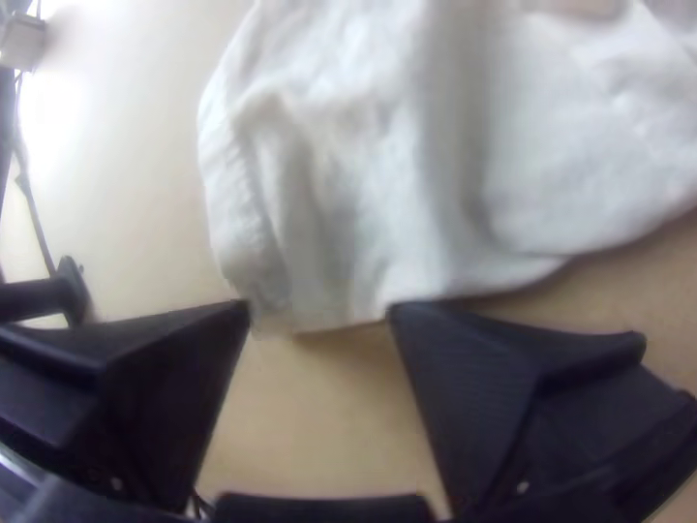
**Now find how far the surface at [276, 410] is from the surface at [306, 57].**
roughly 14.8 cm

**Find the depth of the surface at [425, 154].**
roughly 9.8 cm

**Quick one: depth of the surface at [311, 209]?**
roughly 10.3 cm

